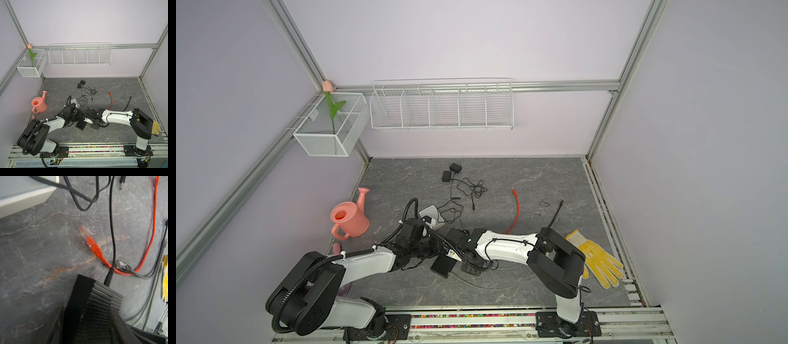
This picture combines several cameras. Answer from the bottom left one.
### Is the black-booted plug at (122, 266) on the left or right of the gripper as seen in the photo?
Right for the black-booted plug at (122, 266).

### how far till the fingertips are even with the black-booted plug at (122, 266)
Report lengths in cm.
About 7 cm along the axis.

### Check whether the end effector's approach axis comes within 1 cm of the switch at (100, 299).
No

